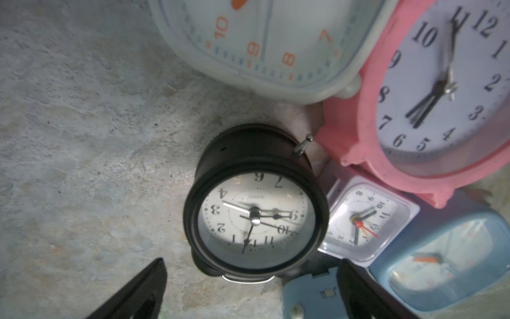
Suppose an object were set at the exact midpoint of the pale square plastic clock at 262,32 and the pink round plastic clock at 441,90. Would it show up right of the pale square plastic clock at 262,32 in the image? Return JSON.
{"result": "yes"}

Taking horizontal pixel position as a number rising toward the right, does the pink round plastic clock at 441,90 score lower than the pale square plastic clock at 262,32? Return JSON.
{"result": "no"}

